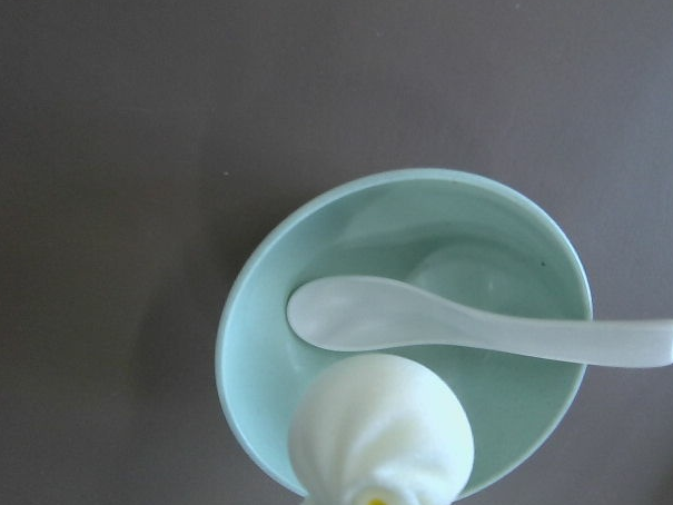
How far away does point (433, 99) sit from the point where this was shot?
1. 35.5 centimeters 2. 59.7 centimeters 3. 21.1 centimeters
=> 3
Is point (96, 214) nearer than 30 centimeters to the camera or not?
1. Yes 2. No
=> 1
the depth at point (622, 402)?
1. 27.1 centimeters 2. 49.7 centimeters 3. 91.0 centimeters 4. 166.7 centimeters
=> 1
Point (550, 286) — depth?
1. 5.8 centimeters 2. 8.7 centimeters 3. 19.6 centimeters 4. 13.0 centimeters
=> 3
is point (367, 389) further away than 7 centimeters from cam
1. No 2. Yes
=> 2
